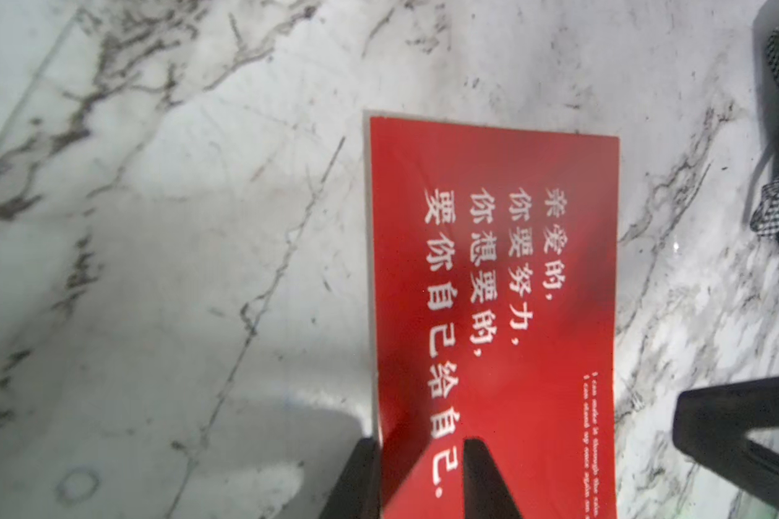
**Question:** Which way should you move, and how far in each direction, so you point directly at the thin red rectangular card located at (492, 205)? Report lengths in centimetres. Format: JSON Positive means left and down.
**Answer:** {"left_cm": -1.9, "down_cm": -4.7}

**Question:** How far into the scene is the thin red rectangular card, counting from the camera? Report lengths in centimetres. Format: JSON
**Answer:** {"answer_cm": 10.0}

